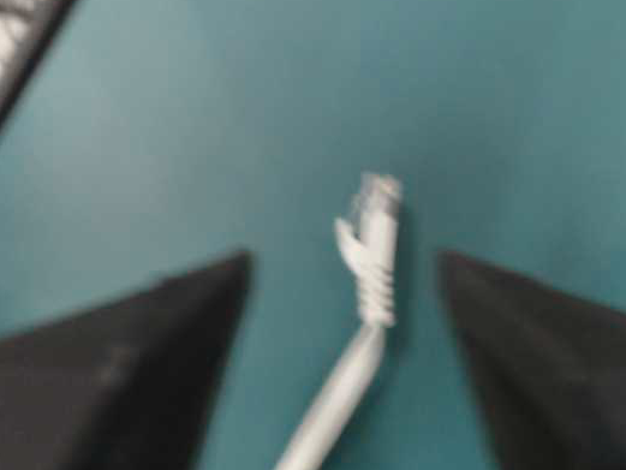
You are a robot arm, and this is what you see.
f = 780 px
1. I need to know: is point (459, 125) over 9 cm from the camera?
yes
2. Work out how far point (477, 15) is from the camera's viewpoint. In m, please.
0.23 m
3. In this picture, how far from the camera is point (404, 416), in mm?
197 mm
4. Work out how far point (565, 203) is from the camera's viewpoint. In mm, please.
211 mm
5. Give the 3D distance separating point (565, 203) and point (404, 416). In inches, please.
3 in
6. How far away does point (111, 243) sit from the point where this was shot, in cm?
22 cm
